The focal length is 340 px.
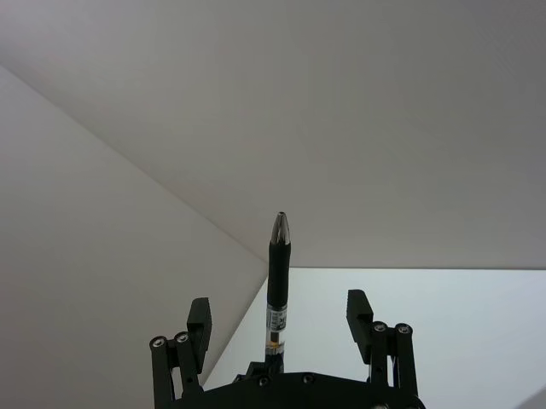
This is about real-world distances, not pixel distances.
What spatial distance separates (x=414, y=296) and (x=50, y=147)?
721 mm

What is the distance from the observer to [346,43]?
239 millimetres

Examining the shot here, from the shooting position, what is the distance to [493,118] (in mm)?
232

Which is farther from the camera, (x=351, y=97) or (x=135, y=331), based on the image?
(x=135, y=331)

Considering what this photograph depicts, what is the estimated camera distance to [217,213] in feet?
2.42

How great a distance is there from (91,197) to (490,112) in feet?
2.32

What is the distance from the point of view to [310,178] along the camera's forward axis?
42.4cm

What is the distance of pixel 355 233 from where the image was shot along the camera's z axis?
1.593ft

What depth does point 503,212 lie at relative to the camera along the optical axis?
0.30 metres

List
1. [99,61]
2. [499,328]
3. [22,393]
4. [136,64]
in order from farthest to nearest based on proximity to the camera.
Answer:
[22,393] → [99,61] → [136,64] → [499,328]

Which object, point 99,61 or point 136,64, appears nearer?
point 136,64

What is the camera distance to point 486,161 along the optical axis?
0.871 feet

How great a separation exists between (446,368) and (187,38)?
0.43 meters

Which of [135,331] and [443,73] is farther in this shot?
[135,331]

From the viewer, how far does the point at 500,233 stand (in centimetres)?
32.8

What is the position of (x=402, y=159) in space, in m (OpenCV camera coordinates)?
(0.123, -0.042, 0.313)

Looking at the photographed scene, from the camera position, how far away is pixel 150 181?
762 millimetres

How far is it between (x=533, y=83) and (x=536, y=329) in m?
0.24

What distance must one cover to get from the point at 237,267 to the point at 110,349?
320mm

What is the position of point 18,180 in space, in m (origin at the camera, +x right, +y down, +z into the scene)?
(-0.488, -0.048, 0.644)

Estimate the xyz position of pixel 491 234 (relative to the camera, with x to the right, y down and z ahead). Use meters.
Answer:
(0.223, 0.030, 0.337)

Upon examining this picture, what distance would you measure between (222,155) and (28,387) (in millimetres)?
560

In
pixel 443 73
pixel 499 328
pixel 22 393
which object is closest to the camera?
pixel 443 73
